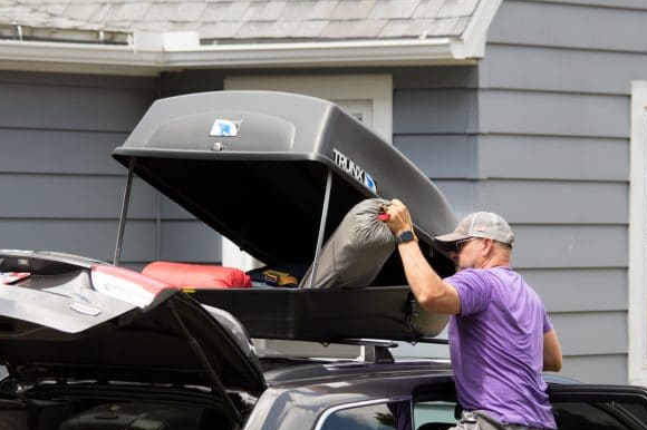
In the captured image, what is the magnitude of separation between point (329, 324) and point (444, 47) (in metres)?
6.34

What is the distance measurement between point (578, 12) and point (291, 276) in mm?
5879

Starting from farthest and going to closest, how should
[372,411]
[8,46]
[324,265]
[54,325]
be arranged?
[8,46], [324,265], [372,411], [54,325]

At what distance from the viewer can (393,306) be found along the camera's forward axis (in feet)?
29.0

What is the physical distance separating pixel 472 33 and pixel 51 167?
9.55ft

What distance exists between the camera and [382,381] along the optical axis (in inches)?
299

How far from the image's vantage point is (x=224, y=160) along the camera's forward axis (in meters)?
9.29

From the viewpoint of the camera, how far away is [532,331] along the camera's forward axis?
8390 millimetres

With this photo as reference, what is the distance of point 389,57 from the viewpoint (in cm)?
1465

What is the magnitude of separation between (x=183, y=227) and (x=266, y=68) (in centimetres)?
127

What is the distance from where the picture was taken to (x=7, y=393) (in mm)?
8306

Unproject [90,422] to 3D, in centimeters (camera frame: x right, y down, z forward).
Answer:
(-78, 70, 802)

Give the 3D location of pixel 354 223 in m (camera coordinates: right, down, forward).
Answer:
(0.11, 0.03, 8.22)

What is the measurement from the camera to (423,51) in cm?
1449

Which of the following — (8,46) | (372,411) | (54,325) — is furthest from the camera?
(8,46)

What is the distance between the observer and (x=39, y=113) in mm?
15454

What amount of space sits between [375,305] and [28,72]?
7.11 metres

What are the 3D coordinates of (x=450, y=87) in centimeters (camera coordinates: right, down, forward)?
(79, -79, 1493)

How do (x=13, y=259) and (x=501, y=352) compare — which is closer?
(x=13, y=259)

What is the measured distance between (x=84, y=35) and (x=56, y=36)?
191 millimetres

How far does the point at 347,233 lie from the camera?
8258mm

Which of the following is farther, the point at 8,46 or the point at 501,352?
the point at 8,46

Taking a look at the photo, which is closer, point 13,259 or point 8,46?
point 13,259
